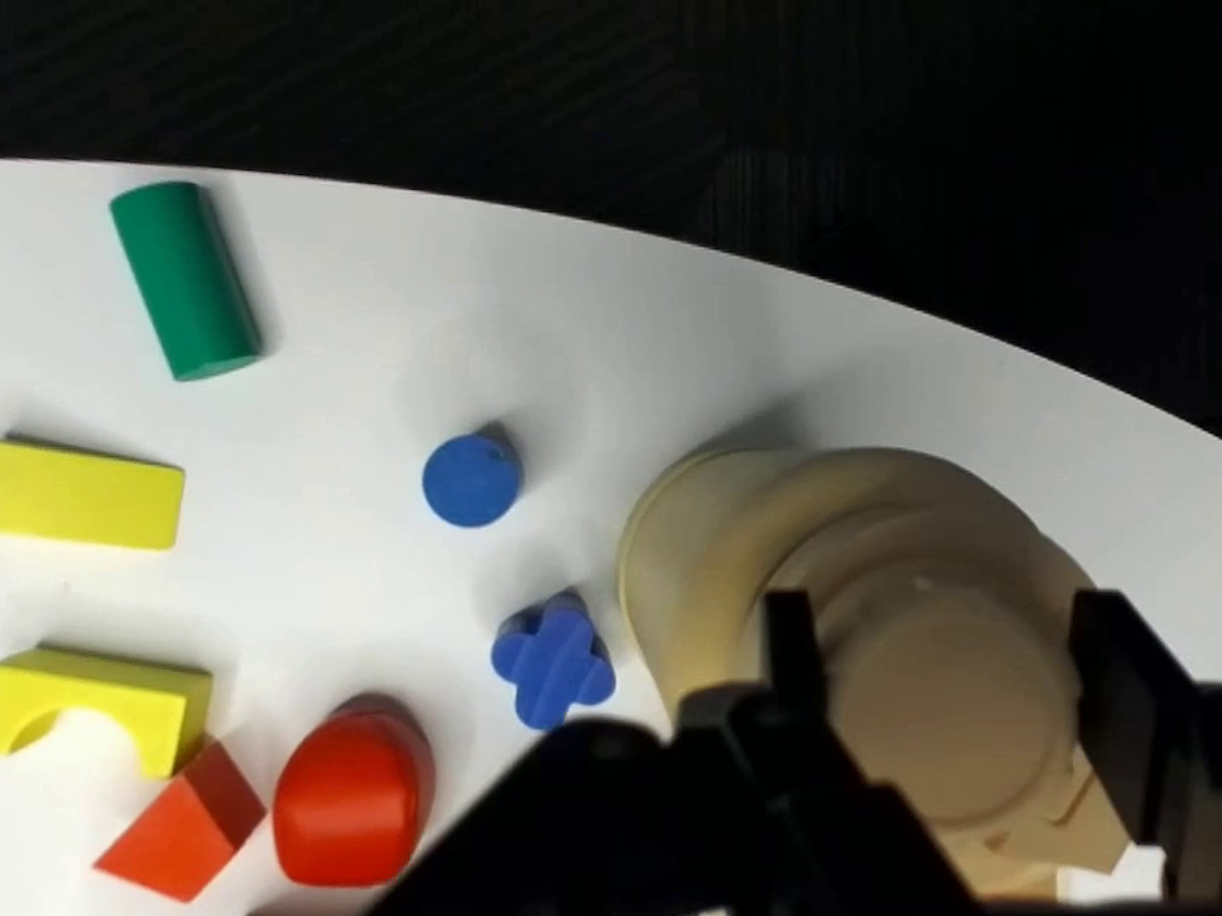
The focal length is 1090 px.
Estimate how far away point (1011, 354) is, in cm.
43.4
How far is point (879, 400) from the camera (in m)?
0.43
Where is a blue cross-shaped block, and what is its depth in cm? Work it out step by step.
Pixel: (553, 664)
Endpoints: (510, 682), (598, 640)
Size in pixels = sqrt((598 - 510)^2 + (682 - 640)^2) = 98 px
True size ≈ 3.3 cm
Distance = focal length * true size / size in pixels = 1090 * 3.3 / 98 = 36.7 cm
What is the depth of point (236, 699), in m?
0.40
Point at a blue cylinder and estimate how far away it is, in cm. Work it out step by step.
Pixel: (474, 478)
Endpoints: (425, 496), (520, 465)
Size in pixels = sqrt((520 - 425)^2 + (496 - 465)^2) = 100 px
True size ≈ 3.1 cm
Distance = focal length * true size / size in pixels = 1090 * 3.1 / 100 = 33.8 cm
